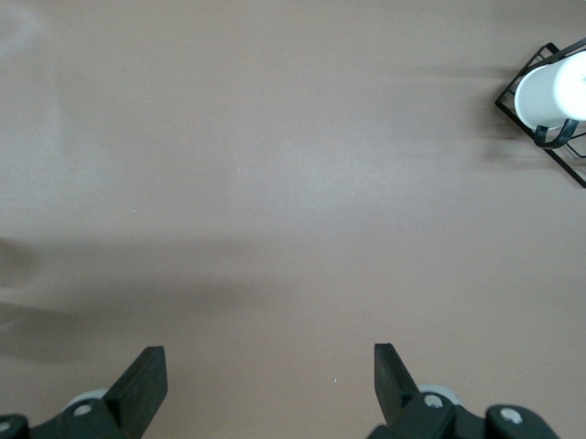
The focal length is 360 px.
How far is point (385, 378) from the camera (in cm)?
13.1
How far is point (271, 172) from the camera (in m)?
0.581
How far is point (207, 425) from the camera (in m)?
0.604
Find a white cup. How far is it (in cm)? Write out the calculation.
Location: (550, 95)
Edge pixels: (550, 64), (550, 127)
Size in the image = 127 − 64 = 63 px
Physical size ≈ 8.2 cm
Depth = focal length × physical size ÷ size in the image = 360 × 8.2 ÷ 63 = 46.9 cm
